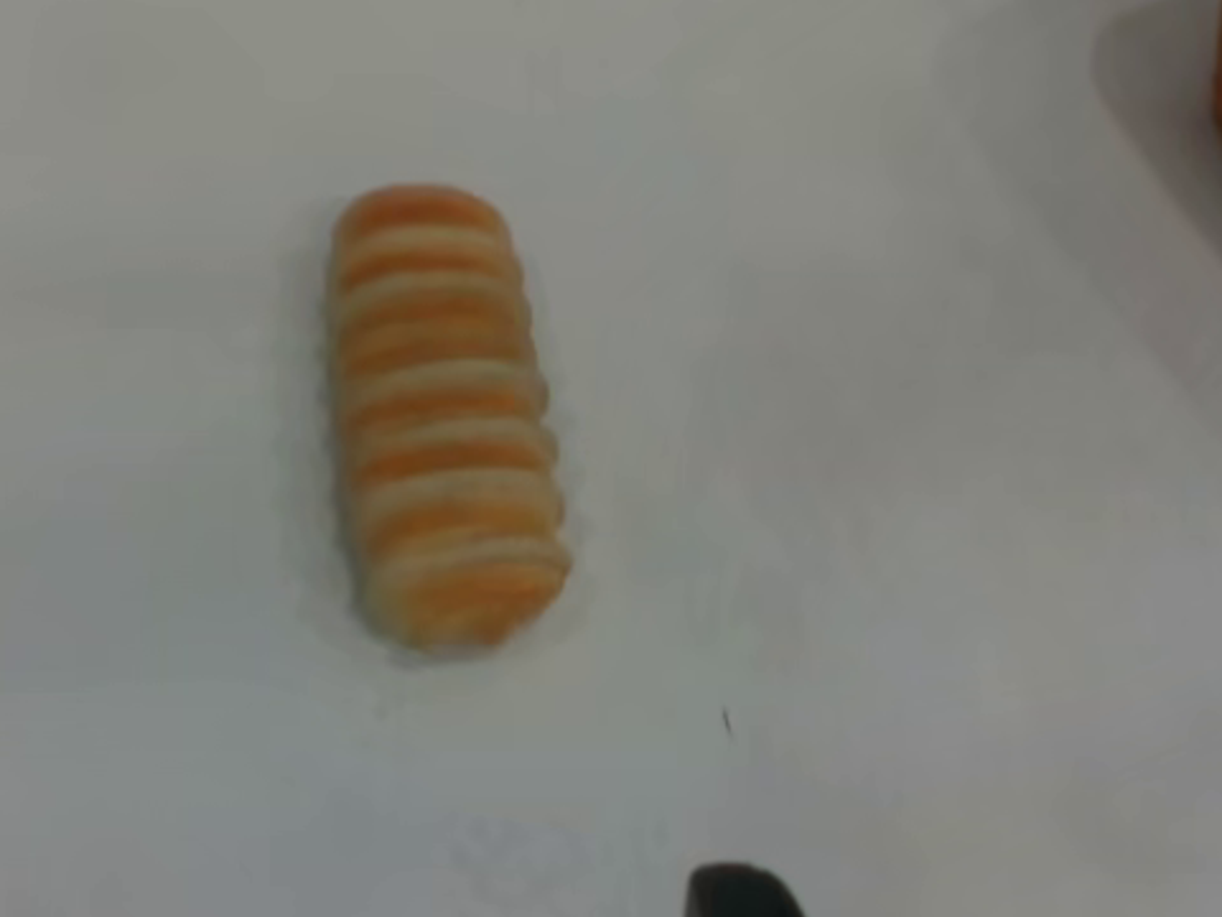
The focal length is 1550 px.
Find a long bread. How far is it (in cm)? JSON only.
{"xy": [446, 413], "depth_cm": 44.9}
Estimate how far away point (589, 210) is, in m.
0.53
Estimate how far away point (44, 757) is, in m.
0.43
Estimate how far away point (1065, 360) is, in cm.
53.4
